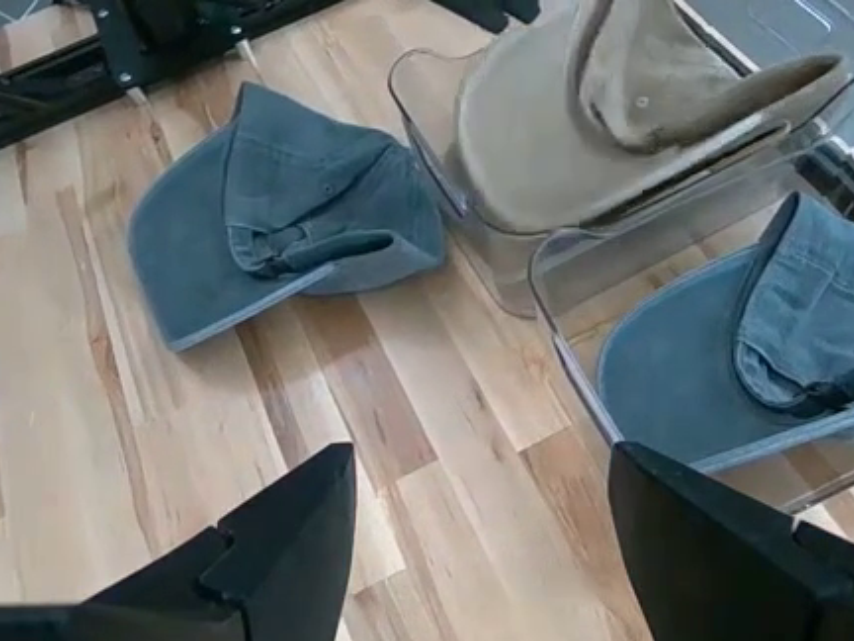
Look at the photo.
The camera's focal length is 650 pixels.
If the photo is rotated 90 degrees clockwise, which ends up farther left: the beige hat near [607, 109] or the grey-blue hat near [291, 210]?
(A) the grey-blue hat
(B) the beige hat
(A)
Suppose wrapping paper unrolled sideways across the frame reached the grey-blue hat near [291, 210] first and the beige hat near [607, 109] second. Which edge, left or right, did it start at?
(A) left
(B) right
(A)
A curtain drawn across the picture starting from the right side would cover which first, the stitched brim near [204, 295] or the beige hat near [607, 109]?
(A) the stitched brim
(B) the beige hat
(B)
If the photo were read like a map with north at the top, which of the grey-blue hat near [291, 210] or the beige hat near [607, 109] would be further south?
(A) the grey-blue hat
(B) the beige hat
(A)
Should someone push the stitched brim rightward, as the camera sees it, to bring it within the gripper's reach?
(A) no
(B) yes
(B)
